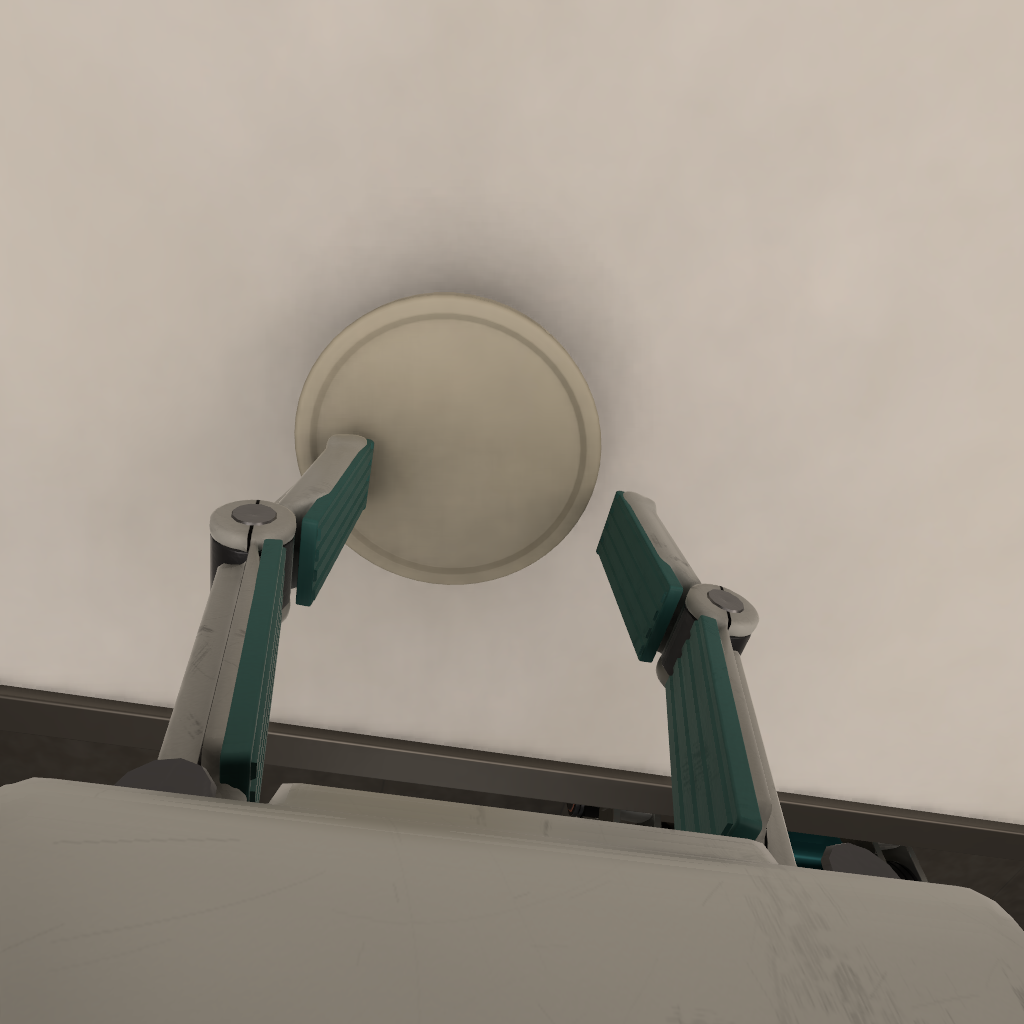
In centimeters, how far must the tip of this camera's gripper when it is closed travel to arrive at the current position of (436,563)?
4.0

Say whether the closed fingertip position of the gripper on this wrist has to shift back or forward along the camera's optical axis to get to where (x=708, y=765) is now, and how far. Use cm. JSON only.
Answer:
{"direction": "back", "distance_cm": 7.6}

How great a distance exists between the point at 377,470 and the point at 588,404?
0.238ft

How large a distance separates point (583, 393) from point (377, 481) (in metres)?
0.074

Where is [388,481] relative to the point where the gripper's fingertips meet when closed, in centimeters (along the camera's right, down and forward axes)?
(-3.5, -1.3, 1.6)

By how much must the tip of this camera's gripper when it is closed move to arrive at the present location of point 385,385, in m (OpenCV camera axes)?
(-0.033, -0.042, 0.002)

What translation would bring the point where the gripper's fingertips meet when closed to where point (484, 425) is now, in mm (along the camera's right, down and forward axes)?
(-2, -30, 8)

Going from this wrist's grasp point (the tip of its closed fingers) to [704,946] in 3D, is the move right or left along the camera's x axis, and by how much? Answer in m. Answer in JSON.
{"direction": "right", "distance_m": 0.022}

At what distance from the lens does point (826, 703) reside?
1.040ft

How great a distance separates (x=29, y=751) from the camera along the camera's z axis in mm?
1260

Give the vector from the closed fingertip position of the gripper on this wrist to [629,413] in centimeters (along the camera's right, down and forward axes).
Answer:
(5.7, -4.5, 6.7)

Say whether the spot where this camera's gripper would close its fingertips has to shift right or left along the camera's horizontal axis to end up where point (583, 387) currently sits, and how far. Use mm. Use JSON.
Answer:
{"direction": "right", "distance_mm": 29}

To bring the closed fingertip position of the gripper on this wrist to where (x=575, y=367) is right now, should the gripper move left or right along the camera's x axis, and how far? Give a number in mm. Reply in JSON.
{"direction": "right", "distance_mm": 26}

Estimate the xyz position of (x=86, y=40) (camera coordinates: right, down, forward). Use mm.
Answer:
(-137, -151, 179)

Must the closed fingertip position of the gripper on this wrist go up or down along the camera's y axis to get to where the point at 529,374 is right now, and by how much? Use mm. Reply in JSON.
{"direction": "up", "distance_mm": 45}

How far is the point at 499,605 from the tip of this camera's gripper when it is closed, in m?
0.117

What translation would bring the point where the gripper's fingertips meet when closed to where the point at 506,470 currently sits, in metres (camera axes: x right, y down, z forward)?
(0.005, -0.016, 0.016)

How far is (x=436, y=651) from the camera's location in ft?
0.957

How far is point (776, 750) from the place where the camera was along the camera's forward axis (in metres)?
0.333

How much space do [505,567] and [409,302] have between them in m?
0.094
